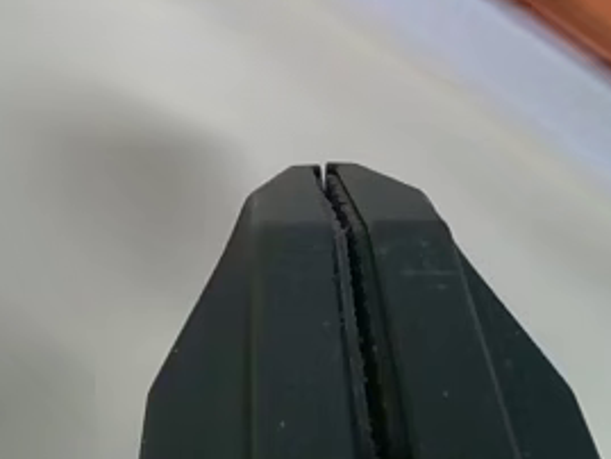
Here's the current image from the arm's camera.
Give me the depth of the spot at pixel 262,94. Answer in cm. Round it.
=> 14
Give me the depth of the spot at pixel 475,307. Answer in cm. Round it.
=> 7
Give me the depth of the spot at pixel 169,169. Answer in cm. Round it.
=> 13
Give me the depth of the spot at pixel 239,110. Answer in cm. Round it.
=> 14
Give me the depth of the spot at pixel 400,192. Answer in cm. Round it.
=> 8
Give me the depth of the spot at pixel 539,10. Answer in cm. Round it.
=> 15
